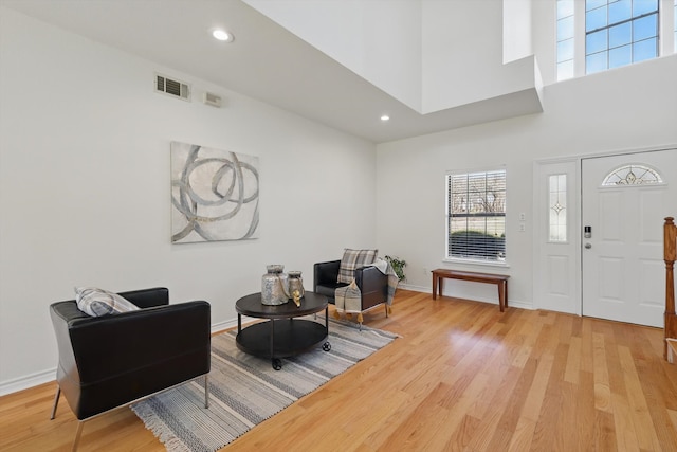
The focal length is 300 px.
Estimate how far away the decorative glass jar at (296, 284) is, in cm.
290.3
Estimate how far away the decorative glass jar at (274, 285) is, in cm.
278.7
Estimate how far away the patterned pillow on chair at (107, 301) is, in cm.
175.6
